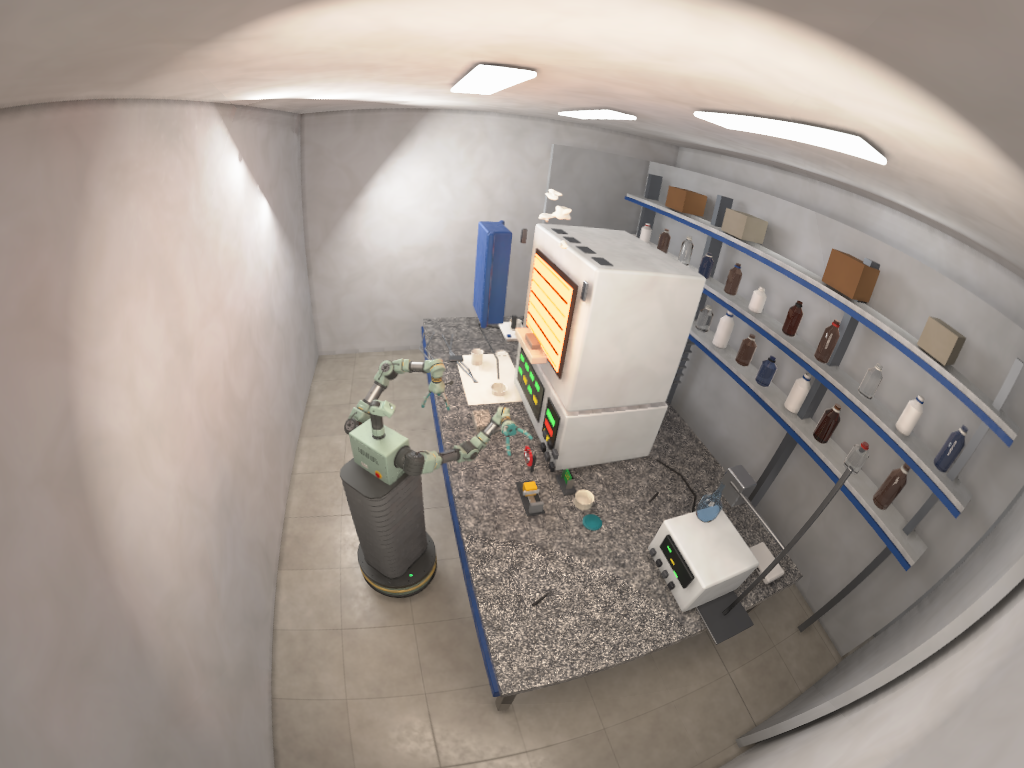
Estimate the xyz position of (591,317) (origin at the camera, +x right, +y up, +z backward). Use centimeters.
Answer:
(38.9, 32.6, -195.3)

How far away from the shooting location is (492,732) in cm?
177.3

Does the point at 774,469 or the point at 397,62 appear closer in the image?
the point at 397,62

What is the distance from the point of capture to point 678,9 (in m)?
0.460

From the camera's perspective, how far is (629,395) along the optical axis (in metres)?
2.332

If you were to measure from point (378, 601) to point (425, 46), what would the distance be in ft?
9.938

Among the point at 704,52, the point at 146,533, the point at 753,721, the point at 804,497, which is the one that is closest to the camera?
the point at 704,52

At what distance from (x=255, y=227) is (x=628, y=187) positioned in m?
4.146

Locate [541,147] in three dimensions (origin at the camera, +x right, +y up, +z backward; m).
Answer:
(0.339, 2.715, -4.133)

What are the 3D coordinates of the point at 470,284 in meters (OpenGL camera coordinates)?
(-0.513, 1.231, -4.925)

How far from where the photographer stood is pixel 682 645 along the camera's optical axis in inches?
90.22

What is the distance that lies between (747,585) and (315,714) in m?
2.651

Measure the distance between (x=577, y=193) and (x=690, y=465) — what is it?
3.392m

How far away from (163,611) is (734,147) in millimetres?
4528

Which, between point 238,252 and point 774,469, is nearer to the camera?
point 238,252

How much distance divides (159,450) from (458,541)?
1.571 m

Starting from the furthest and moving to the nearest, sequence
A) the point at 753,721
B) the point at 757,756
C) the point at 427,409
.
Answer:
the point at 427,409 → the point at 753,721 → the point at 757,756

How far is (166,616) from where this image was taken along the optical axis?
101.3 centimetres

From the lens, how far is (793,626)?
232.0cm

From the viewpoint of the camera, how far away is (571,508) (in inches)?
89.55

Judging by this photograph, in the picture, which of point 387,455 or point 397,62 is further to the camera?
point 387,455

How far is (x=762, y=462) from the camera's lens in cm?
316.0

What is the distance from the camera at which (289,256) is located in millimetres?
3455
